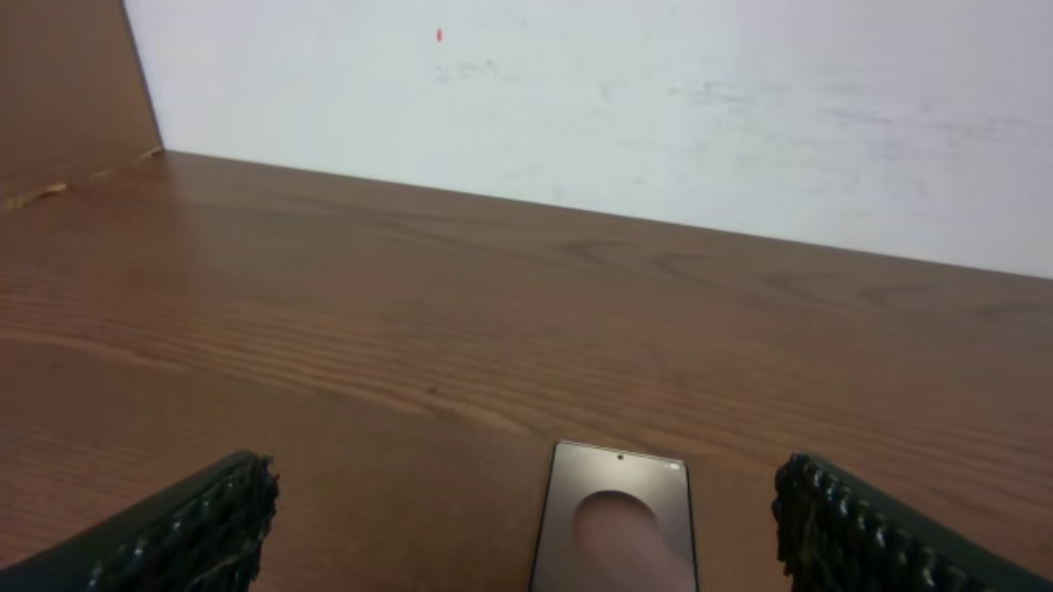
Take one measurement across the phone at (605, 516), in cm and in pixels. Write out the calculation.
Real size ~ 7.6 cm
Edge pixels: (542, 516), (691, 516)
Apparent size = 691 - 542 = 149 px
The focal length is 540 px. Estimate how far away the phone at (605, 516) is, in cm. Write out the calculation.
Distance from the camera = focal length * real size / apparent size = 540 * 7.6 / 149 = 27.5 cm
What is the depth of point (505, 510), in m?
0.276
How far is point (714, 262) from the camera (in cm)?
53.6
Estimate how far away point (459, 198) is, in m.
0.614
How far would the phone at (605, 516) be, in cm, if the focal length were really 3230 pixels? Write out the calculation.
Distance from the camera = focal length * real size / apparent size = 3230 * 7.6 / 149 = 164.8 cm
